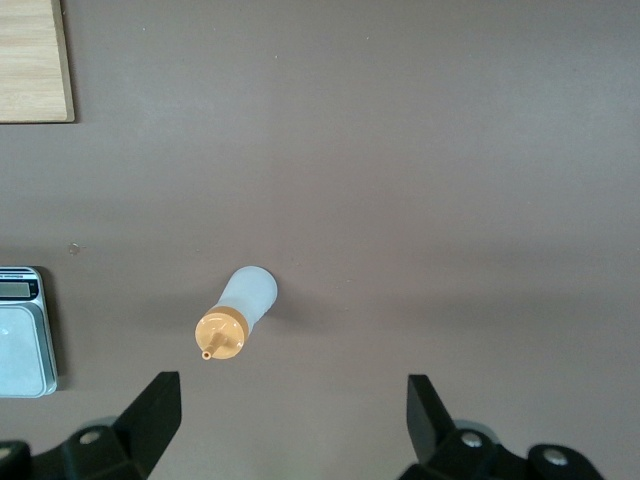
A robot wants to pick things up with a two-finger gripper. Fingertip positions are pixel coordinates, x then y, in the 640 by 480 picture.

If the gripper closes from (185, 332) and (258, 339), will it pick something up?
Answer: Yes

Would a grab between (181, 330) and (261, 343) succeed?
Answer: Yes

